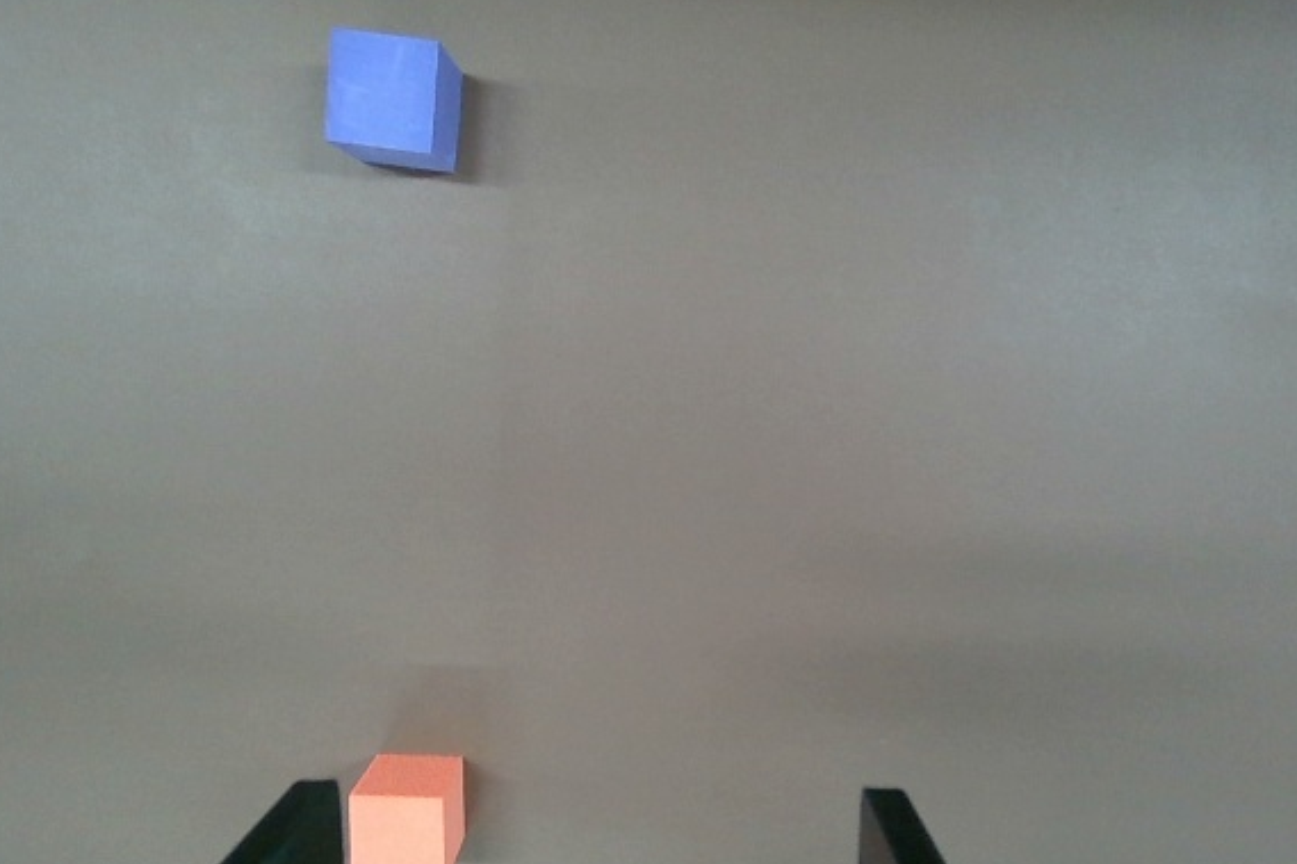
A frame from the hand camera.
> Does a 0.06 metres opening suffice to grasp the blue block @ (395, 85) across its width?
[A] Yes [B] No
B
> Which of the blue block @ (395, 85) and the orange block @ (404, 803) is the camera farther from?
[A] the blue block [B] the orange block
B
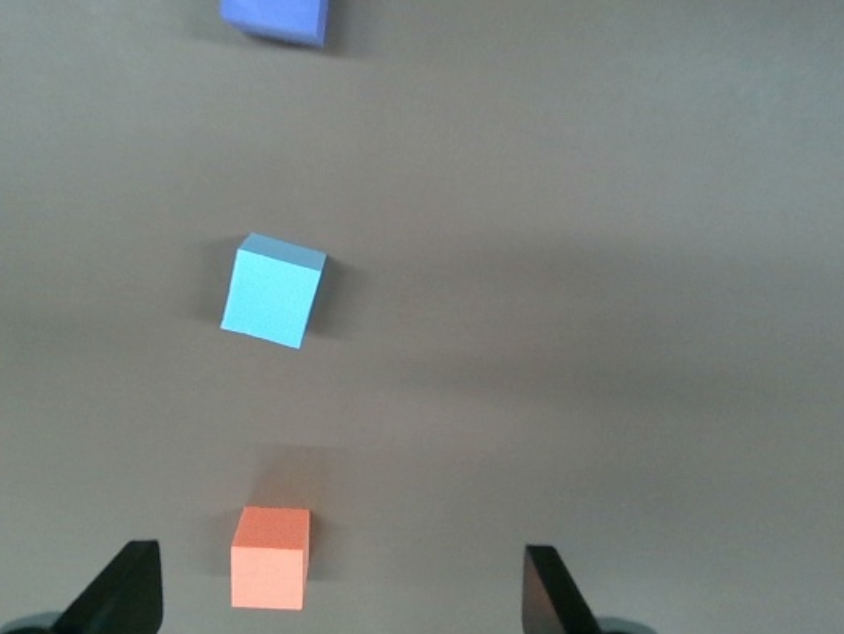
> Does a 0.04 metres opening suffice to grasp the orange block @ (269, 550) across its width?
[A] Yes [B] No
B
